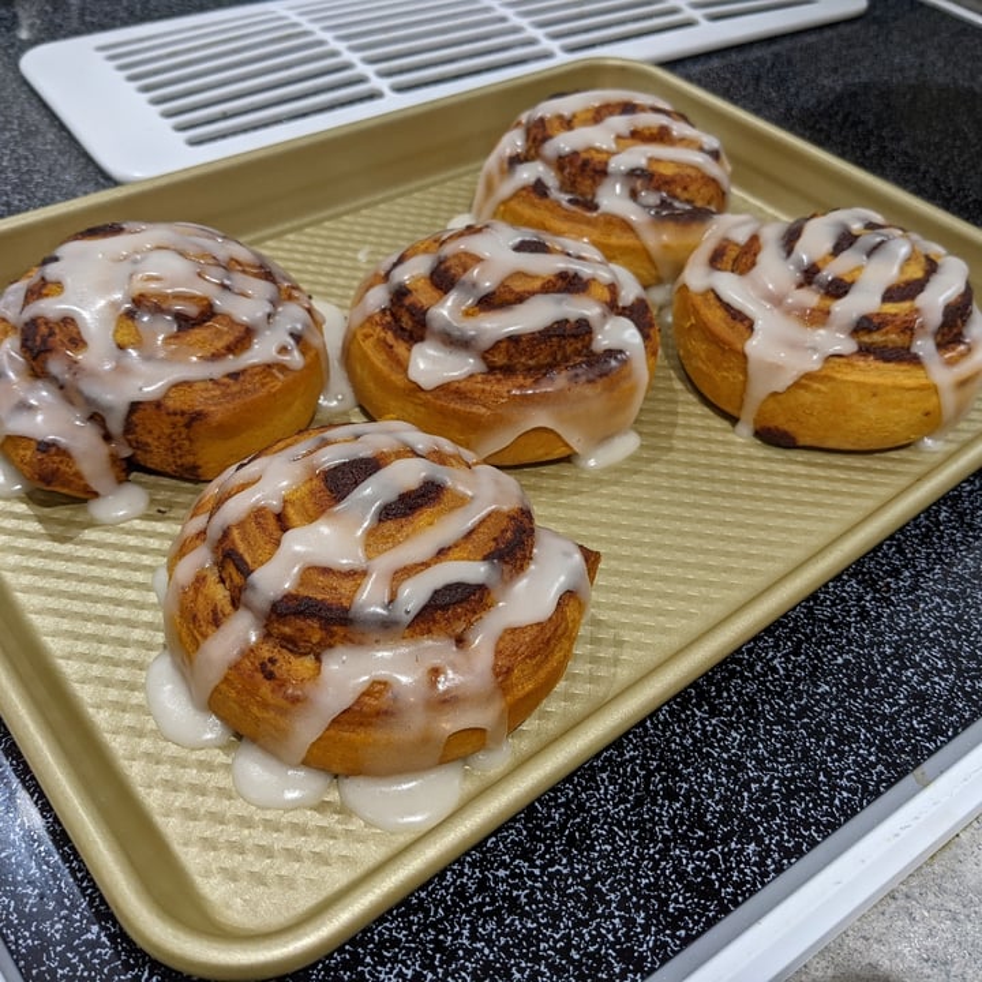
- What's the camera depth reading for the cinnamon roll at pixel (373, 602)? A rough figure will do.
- about 37 cm
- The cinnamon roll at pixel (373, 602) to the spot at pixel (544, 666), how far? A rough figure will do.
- about 5 cm
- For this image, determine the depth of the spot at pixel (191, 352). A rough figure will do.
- about 43 cm
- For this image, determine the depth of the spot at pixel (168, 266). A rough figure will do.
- about 44 cm
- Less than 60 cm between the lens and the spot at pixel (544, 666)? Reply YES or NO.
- YES
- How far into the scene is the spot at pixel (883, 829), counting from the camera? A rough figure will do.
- about 38 cm
